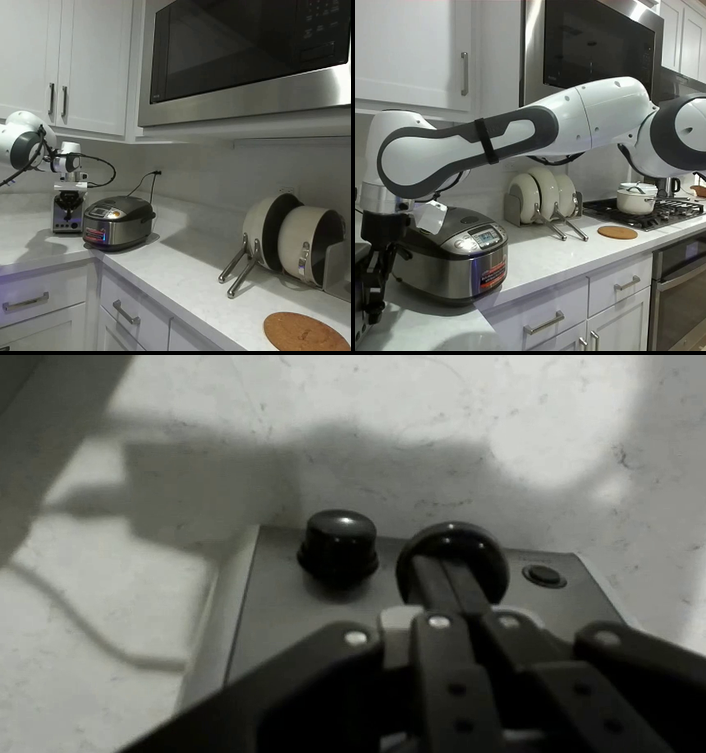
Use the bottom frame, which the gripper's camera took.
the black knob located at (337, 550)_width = 28 mm.
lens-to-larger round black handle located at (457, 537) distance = 170 mm.
